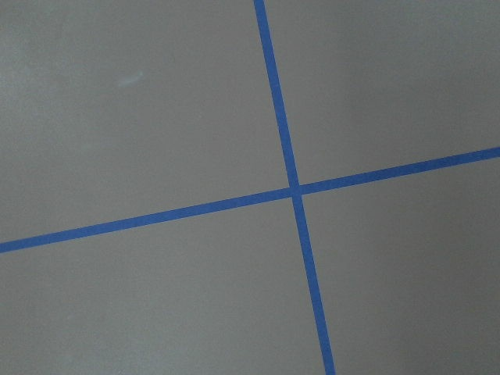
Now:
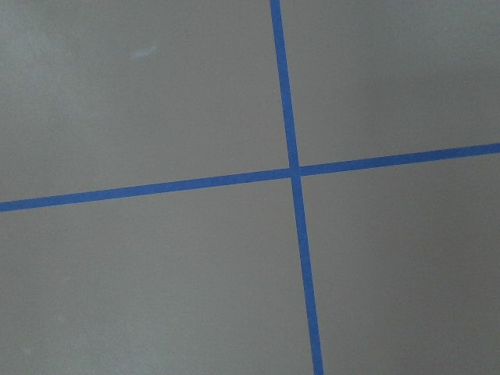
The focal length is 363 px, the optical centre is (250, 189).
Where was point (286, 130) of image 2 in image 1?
[283, 150]
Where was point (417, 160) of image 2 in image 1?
[417, 170]
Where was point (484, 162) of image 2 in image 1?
[483, 167]
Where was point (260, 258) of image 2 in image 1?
[266, 280]
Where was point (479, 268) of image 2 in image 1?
[485, 273]
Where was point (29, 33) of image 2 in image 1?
[10, 68]
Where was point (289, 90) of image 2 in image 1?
[283, 108]
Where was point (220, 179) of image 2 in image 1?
[220, 203]
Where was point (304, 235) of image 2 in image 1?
[309, 254]
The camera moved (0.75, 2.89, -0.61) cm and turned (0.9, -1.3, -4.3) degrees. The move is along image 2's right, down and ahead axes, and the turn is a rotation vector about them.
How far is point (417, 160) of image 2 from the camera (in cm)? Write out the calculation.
Same point in image 1: (417, 170)
Lens distortion: small
With the camera's turn undone = (417, 170) rotated by (-0.9, 1.3, 4.3) degrees = (428, 189)
Disparity in y = 189 − 160 = 29 px
Pixels from centre = 189 − 189 = 0 px
Depth = (focal length × move down − pixels from centre × move ahead) / disparity = (363 × 2.89 − 0 × (-0.61)) / 29 = (1049.07 − 0) / 29 = 1049.07 / 29 = 36.2 cm
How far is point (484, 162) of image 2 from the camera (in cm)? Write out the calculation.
Same point in image 1: (483, 167)
Lens distortion: small
With the camera's turn undone = (483, 167) rotated by (-0.9, 1.3, 4.3) degrees = (495, 191)
Disparity in y = 191 − 162 = 29 px
Pixels from centre = 191 − 189 = 2 px
Depth = (focal length × move down − pixels from centre × move ahead) / disparity = (363 × 2.89 − 2 × (-0.61)) / 29 = (1049.07 − (-1.22)) / 29 = 1050.29 / 29 = 36.2 cm
